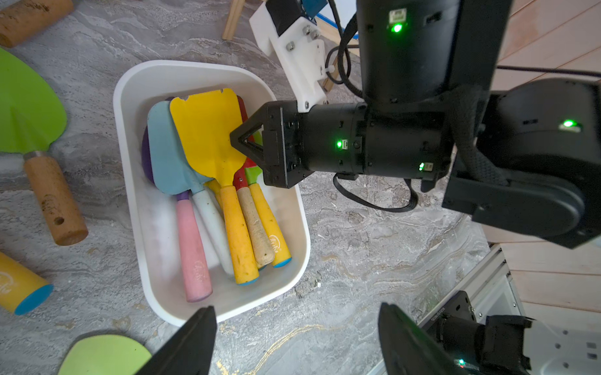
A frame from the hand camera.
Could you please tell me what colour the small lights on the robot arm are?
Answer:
The small lights on the robot arm are green.
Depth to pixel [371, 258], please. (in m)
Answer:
0.370 m.
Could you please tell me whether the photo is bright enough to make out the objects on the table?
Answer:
Yes, the scene is lit well enough to see the objects on the table clearly.
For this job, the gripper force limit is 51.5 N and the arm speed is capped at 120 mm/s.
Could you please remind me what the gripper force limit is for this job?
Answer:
The gripper force limit for this job is 51.5 N.
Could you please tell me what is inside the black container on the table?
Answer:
The container is actually white rather than black, and it holds several colourful shovel-like tools with handles.
